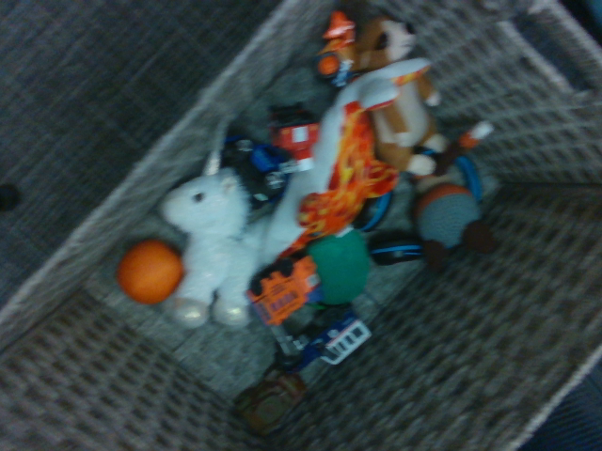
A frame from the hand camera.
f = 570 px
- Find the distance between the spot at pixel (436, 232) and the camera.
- 68.0 cm
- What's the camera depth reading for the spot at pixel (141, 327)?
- 70.2 cm
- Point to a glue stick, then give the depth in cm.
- not in this picture
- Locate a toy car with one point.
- (282, 293)
